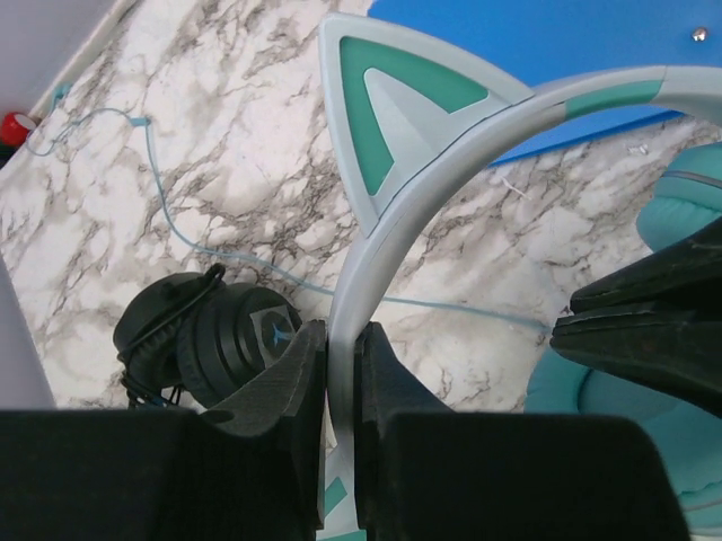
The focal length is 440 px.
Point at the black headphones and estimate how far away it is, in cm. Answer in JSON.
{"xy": [199, 335], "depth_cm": 30.1}
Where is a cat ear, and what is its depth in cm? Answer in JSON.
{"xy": [404, 92], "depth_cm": 10.6}
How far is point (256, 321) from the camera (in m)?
0.311
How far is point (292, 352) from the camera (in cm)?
11.2
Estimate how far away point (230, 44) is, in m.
0.422
